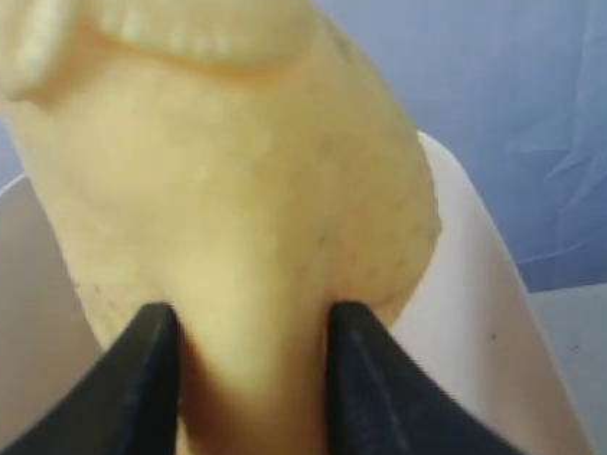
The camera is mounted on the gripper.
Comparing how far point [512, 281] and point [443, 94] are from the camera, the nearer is point [512, 281].
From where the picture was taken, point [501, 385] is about 8.7 in away.
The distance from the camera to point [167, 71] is 3.6 in.
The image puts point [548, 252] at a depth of 21.1 in.
